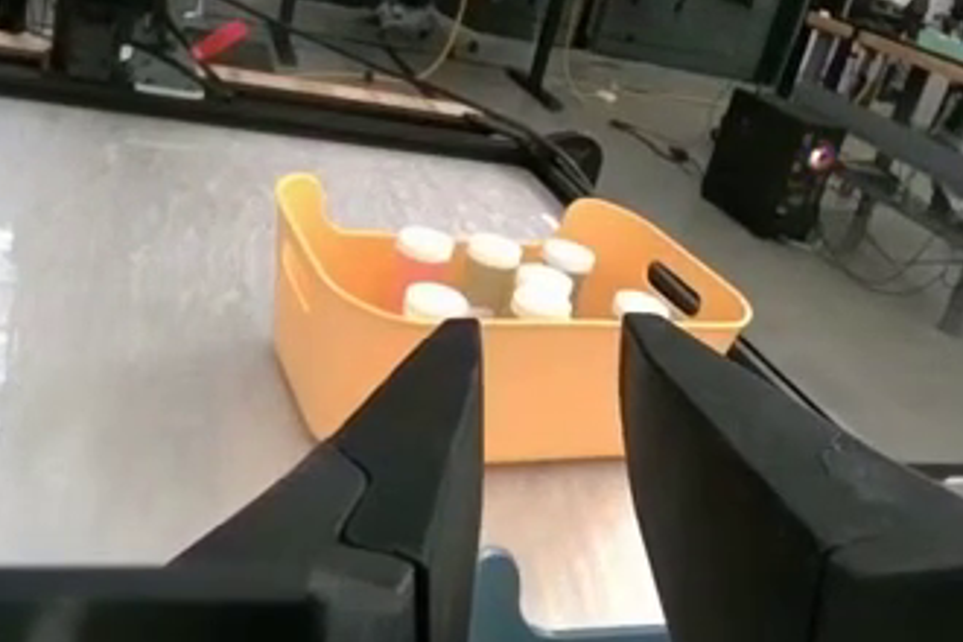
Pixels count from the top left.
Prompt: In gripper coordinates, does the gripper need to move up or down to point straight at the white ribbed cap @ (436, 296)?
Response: Down

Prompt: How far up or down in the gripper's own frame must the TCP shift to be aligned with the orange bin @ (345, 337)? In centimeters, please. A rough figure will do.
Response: Down 11 centimeters

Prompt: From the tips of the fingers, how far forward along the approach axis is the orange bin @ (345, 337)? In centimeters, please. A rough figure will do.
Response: 21 centimeters

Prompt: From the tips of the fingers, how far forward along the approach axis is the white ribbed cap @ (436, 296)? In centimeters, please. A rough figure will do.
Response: 25 centimeters

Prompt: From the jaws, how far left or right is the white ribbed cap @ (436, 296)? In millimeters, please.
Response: Left 27 millimeters

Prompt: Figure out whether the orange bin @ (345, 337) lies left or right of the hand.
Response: Left

